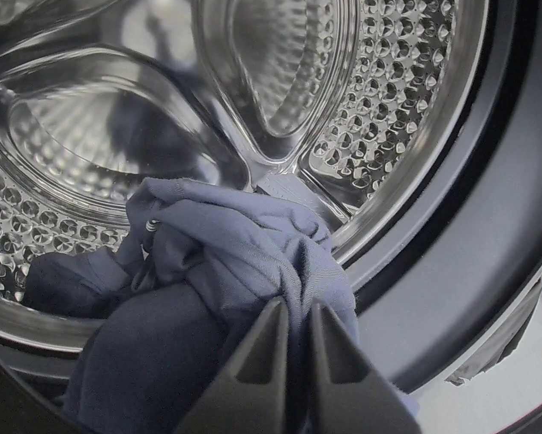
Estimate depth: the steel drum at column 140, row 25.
Estimated at 6.0 inches.
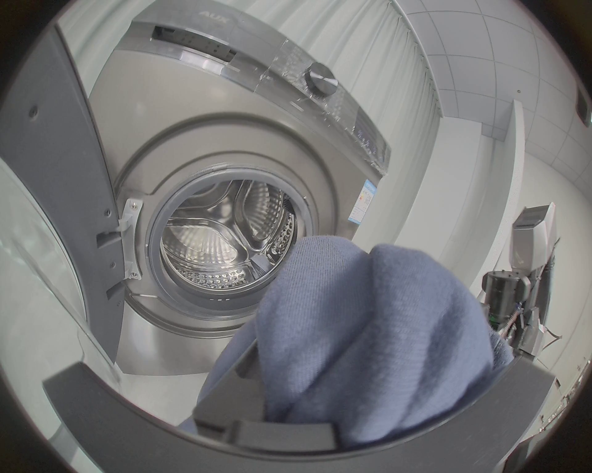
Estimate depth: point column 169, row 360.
Estimated at 10.9 inches.
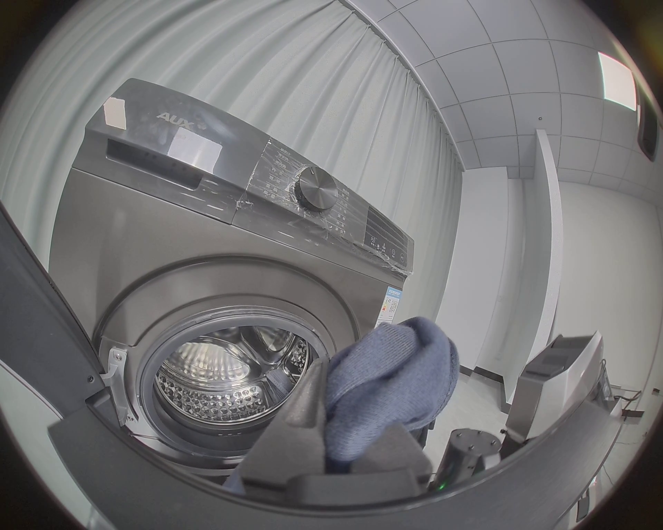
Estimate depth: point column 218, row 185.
Estimated at 6.2 inches.
